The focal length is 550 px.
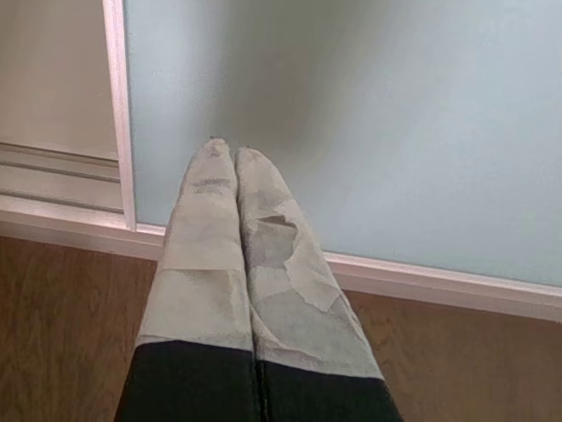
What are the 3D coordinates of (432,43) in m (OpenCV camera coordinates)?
(0.090, -0.101, 0.349)

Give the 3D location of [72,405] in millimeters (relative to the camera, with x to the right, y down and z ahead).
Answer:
(-250, 235, 632)

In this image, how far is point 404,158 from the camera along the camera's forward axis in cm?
47.2

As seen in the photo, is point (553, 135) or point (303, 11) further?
point (553, 135)

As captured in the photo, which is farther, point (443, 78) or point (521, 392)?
point (521, 392)

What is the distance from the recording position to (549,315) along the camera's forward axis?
81.0 cm

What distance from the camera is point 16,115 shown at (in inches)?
26.80

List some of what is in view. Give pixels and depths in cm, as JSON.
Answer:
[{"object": "sliding wardrobe door", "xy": [398, 69], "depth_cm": 37.1}]

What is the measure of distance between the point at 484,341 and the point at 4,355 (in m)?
0.622

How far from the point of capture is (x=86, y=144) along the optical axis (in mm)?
688

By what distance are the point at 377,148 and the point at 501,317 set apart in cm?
45.2

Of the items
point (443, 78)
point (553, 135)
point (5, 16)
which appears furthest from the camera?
point (5, 16)

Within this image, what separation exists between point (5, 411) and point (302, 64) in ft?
1.755

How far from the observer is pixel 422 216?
1.866 feet

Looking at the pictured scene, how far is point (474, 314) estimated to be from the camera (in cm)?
80.1

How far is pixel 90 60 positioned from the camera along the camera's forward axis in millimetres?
736

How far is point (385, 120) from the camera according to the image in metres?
0.425

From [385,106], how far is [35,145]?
0.473 m
